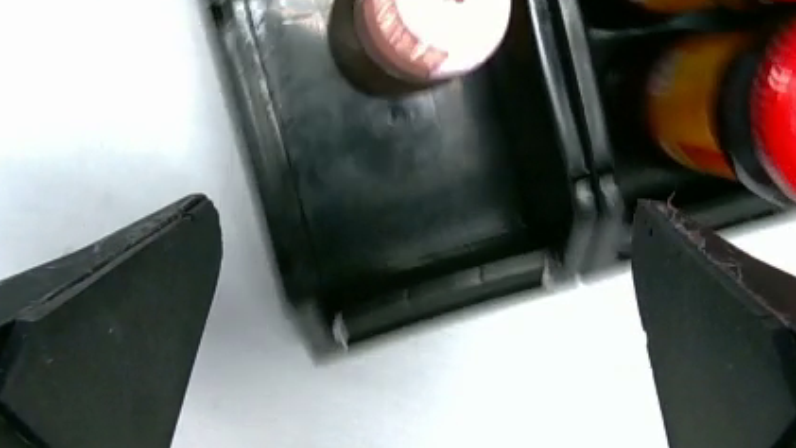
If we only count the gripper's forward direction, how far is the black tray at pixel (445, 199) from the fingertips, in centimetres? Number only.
11.3

